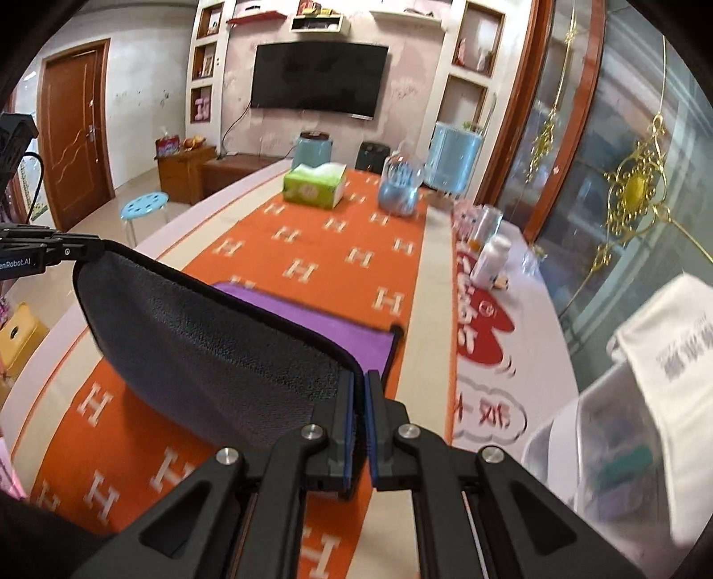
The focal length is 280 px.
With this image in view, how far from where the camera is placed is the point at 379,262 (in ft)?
1.587

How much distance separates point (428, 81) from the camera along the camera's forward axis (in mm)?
1435

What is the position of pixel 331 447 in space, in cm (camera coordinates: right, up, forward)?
(-0.8, -4.1, 7.1)

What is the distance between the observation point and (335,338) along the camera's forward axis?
0.340 meters

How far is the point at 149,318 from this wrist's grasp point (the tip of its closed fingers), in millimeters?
139

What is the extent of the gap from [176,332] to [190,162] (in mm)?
2463

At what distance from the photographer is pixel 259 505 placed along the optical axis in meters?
0.046

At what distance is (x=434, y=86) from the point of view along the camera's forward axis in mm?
1393

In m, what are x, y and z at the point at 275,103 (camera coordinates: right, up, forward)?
(-0.683, 1.687, 1.725)

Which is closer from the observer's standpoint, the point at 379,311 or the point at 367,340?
the point at 367,340

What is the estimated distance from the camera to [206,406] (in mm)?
153

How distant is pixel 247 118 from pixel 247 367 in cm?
264.6

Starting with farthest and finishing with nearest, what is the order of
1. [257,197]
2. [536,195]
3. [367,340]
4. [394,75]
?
[394,75] > [536,195] > [257,197] > [367,340]

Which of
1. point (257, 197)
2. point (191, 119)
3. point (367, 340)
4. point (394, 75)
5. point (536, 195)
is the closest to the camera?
point (367, 340)

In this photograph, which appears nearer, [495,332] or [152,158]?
[495,332]

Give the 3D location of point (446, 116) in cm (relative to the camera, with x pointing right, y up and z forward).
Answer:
(65.6, 139.9, 157.6)

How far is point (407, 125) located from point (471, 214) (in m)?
1.588

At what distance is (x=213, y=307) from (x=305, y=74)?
7.544ft

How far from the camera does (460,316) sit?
423 millimetres

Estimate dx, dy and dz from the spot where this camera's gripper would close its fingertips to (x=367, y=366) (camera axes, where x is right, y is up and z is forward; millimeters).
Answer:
(10, -36, 189)

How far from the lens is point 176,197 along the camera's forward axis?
2.026 m

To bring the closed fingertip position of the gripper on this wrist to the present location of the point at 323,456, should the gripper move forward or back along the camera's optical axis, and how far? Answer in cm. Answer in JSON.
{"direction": "back", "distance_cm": 6.1}

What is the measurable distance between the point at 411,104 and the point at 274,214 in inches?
69.49

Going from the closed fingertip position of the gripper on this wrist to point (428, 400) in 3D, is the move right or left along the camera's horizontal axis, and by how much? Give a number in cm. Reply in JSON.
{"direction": "right", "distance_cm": 8.3}

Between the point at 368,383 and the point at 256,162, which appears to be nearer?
the point at 368,383

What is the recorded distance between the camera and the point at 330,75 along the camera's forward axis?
150.0 centimetres

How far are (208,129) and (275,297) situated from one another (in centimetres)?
265.1
